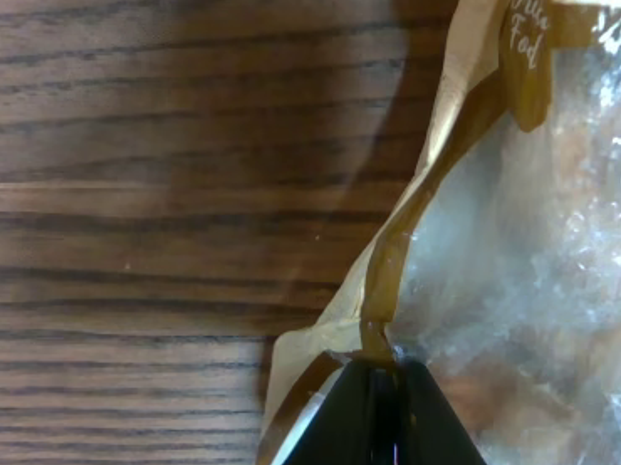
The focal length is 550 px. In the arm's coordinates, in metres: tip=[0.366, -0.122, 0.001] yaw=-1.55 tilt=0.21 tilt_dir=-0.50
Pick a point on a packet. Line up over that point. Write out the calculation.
Packet: at (605, 259)
Spot straight below the gripper: (378, 359)
Offset right in the image ≈ 0.039 m
Offset up in the image ≈ 0.022 m
Image right, in the arm's axes = (cos(yaw), sin(yaw)) = (cos(-1.55), sin(-1.55)) = (0.021, -1.000)
Image up, in the arm's axes = (-sin(yaw), cos(yaw)) = (1.000, 0.021)
Move = offset right * image right + offset up * image up = 0.039 * (0.021, -1.000) + 0.022 * (1.000, 0.021) = (0.023, -0.039) m
Goal = tip + move = (0.366, -0.122) + (0.023, -0.039) = (0.389, -0.161) m
Length of the move = sqrt(0.023^2 + (-0.039)^2) = 0.045 m
Lined up before moving (within 0.02 m)? 0.045 >= 0.02, so no
